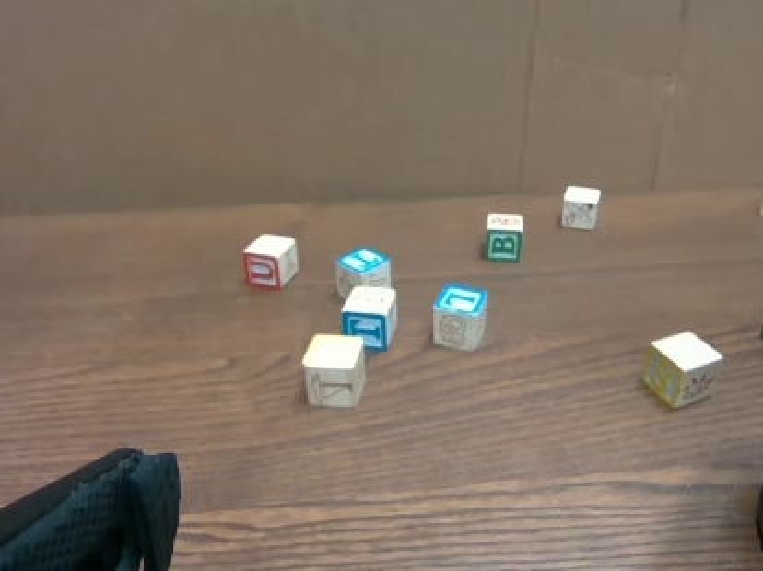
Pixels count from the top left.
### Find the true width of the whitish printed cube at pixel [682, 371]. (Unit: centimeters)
4.4cm

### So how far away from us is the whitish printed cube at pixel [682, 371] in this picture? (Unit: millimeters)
338mm

